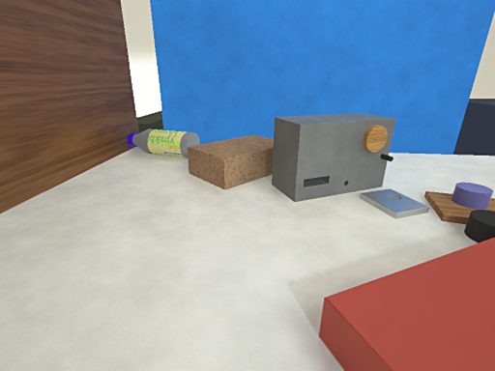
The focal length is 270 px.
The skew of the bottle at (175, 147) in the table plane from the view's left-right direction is 21°.
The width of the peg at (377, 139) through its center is 3.7 cm.
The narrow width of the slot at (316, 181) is 1.1 cm.
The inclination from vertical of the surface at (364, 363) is 0°.
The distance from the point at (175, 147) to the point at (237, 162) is 19.1 cm.
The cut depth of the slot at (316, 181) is 2.0 cm.
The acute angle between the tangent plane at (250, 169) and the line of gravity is 0°.
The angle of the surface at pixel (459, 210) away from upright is 88°.
